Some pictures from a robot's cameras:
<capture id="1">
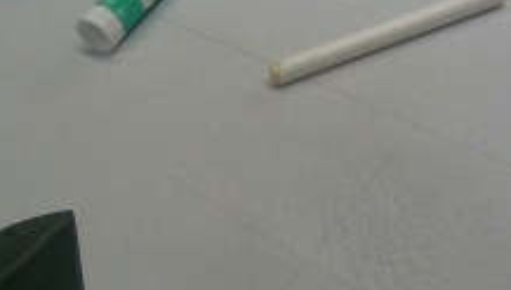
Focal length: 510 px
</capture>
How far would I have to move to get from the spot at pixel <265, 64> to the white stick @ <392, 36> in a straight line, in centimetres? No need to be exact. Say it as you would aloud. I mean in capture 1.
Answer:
Seven centimetres
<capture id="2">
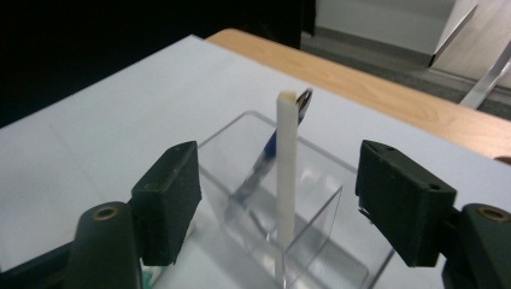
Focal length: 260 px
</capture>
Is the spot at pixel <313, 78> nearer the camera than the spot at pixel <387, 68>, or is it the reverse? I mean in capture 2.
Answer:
The spot at pixel <313, 78>
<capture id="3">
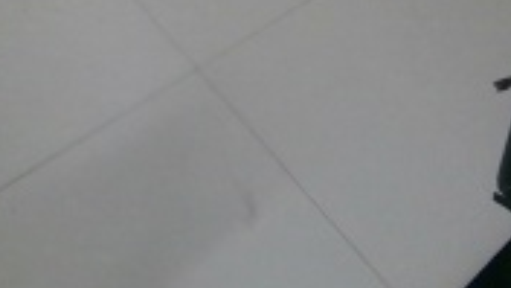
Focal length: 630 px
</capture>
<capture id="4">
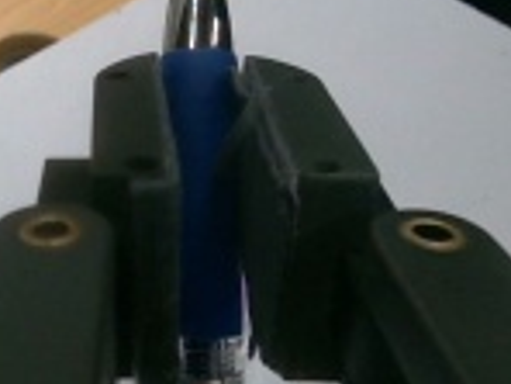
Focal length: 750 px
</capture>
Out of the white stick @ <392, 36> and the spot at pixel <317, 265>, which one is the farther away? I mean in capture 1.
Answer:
The white stick @ <392, 36>
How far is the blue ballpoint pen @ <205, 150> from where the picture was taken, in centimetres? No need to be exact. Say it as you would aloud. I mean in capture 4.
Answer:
Eleven centimetres
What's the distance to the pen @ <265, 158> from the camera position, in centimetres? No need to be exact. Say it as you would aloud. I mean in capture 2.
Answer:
Nineteen centimetres
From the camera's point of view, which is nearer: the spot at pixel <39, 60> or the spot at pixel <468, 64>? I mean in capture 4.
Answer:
The spot at pixel <39, 60>
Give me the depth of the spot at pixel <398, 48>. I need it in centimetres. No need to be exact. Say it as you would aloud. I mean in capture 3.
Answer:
Twenty-five centimetres
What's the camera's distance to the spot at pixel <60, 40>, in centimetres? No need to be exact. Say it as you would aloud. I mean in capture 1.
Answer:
Thirty-five centimetres
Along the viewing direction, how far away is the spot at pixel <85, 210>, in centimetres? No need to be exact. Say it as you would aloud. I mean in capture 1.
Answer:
Twenty-five centimetres
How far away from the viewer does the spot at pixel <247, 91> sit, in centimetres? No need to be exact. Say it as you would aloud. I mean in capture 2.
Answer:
Thirty-nine centimetres
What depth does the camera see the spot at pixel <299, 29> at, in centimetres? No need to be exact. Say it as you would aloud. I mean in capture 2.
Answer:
One hundred thirty-six centimetres
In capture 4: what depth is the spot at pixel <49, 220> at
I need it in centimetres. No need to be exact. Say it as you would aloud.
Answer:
Eight centimetres
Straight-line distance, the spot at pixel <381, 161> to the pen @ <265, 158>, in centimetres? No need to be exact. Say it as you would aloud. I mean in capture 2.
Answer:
Eleven centimetres
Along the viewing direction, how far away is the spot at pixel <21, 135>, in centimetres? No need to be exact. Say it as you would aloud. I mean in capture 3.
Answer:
Eighteen centimetres
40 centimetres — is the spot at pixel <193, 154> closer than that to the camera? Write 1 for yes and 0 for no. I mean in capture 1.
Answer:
1
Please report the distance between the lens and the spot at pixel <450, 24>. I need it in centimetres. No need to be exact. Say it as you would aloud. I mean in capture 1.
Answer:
Thirty centimetres
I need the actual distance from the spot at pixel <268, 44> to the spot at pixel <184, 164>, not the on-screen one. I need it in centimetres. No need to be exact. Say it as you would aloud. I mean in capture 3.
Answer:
Six centimetres
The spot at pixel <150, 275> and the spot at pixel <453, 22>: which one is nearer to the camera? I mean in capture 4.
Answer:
The spot at pixel <150, 275>
